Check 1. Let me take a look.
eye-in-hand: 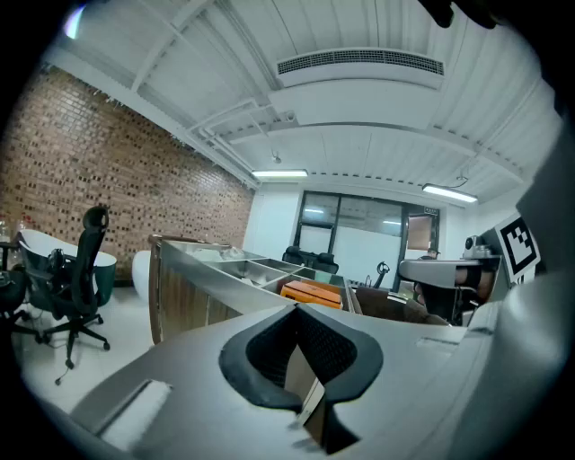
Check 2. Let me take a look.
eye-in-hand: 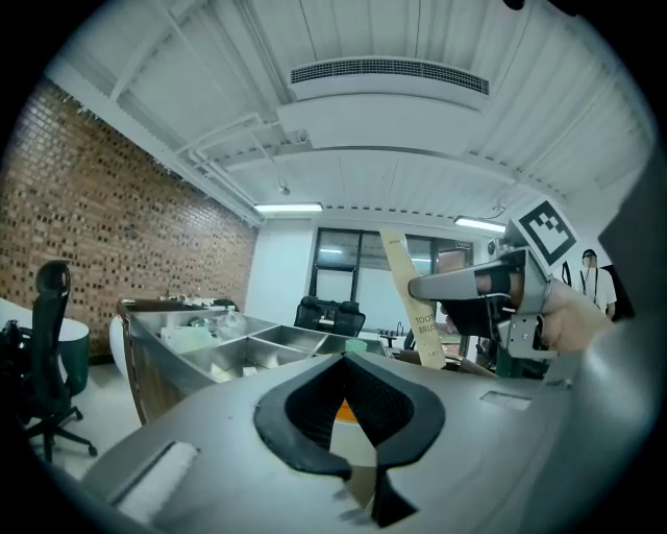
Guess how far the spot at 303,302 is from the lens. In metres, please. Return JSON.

{"result_m": 2.34}

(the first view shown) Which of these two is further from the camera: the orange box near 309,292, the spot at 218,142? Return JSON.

{"result": "spot at 218,142"}

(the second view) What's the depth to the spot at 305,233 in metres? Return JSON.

{"result_m": 3.12}

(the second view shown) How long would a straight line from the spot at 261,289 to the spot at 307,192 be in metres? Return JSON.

{"result_m": 2.10}

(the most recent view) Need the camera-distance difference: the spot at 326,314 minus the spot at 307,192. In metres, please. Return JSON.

{"result_m": 0.42}

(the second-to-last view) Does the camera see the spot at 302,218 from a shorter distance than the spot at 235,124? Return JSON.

{"result": false}

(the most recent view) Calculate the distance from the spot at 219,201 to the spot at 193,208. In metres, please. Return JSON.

{"result_m": 0.51}

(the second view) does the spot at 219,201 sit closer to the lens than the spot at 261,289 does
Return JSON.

{"result": true}

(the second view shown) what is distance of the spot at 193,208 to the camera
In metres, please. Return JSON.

{"result_m": 1.75}

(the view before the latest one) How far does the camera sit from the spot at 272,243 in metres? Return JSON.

{"result_m": 3.22}

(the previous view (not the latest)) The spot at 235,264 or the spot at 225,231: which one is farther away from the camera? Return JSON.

{"result": "spot at 225,231"}

